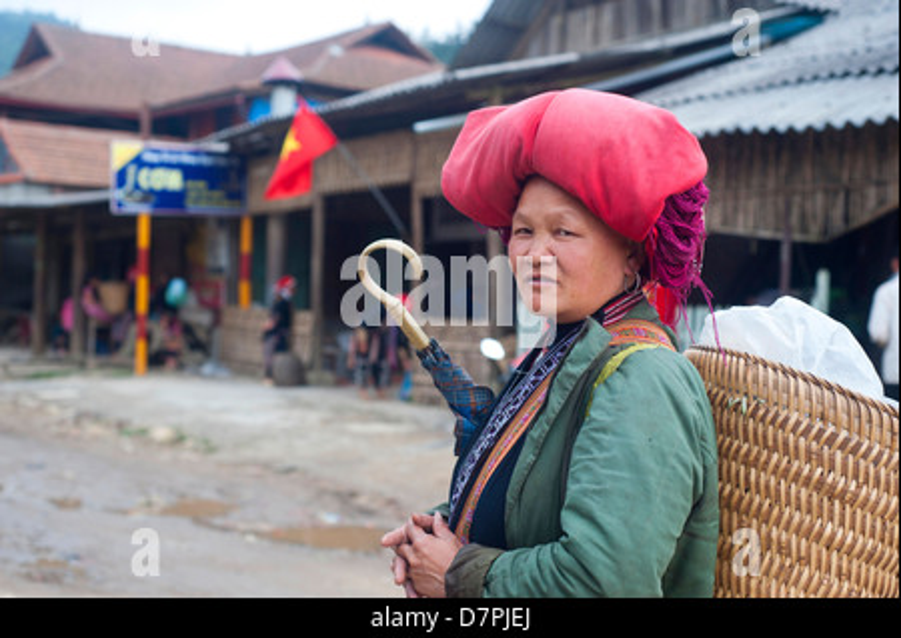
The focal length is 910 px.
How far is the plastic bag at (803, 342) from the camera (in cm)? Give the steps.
Opposite edges: (697, 339), (888, 400)
Physical size ≈ 32.1 cm
Size in pixels = √((888 − 697)² + (400 − 339)²) = 201 px
Depth = focal length × physical size / size in pixels = 910 × 32.1 / 201 = 145.3 cm
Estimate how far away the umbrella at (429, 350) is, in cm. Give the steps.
Opposite edges: (372, 242), (477, 433)
Physical size ≈ 40.0 cm
Size in pixels = √((477 − 372)² + (433 − 242)²) = 218 px
Depth = focal length × physical size / size in pixels = 910 × 40.0 / 218 = 167.0 cm
